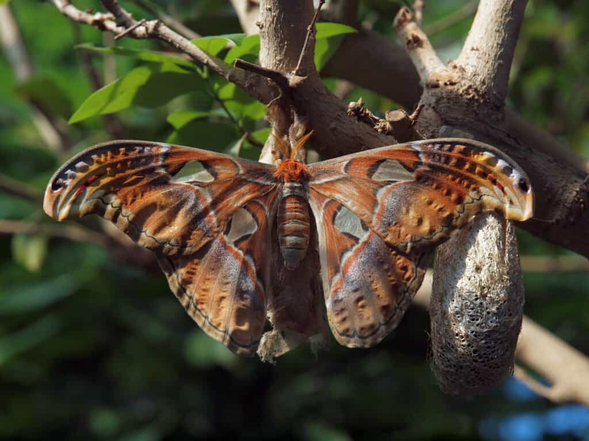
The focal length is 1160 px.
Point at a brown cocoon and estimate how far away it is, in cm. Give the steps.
Position in the image: (475, 307)
Edges: (467, 393), (486, 215)
Apparent span = √((486 − 467)² + (393 − 215)²) = 179 px
True span ≈ 7.3 cm
Depth = focal length × true span ÷ apparent span = 1160 × 7.3 ÷ 179 = 47.3 cm
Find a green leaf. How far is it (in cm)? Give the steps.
Position in the image: (140, 90)
Edges: (69, 119), (199, 76)
Apparent span = √((199 − 69)² + (119 − 76)²) = 137 px
True span ≈ 6.2 cm
Depth = focal length × true span ÷ apparent span = 1160 × 6.2 ÷ 137 = 52.5 cm
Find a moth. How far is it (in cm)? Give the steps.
Position in the image: (291, 221)
Edges: (44, 207), (528, 217)
Apparent span = √((528 − 44)² + (217 − 207)²) = 484 px
True span ≈ 20.1 cm
Depth = focal length × true span ÷ apparent span = 1160 × 20.1 ÷ 484 = 48.2 cm
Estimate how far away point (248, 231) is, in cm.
49.9
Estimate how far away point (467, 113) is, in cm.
49.3
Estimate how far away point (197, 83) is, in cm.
53.4
